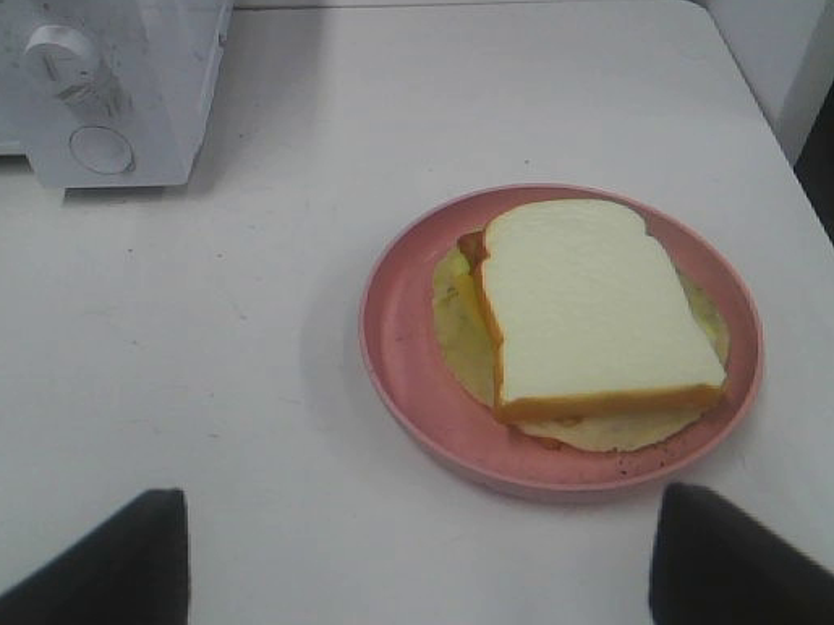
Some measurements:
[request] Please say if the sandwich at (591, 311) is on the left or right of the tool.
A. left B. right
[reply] B. right
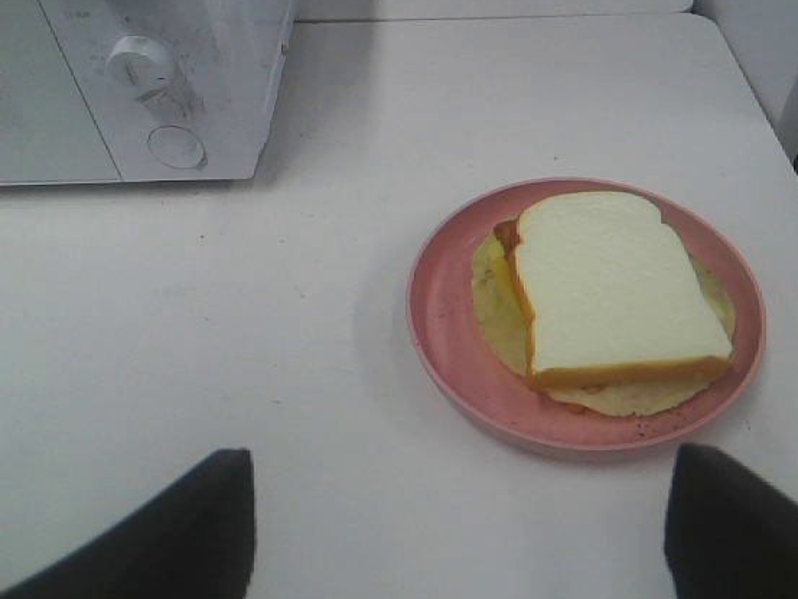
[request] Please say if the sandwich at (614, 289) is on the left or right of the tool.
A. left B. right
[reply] B. right
